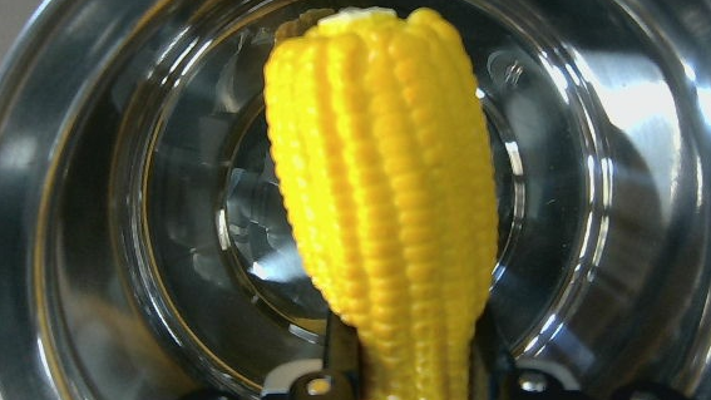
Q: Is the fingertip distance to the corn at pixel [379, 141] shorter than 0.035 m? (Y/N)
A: N.
